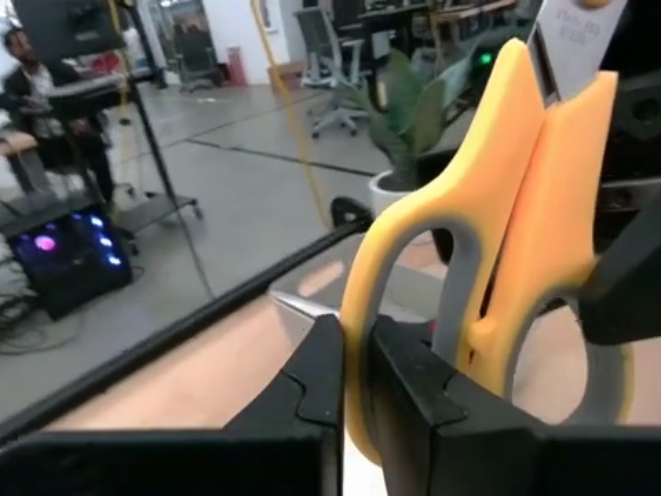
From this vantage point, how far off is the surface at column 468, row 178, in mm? Estimated at 93 mm.
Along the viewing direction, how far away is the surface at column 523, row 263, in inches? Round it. 4 in from the camera.
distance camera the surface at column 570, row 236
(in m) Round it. Roughly 0.10 m.
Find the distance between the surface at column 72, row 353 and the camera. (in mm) The camera is 1960 mm from the surface at column 72, row 353.
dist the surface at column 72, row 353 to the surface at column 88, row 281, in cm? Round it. Somewhere around 50 cm.
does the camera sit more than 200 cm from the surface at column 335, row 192 Yes
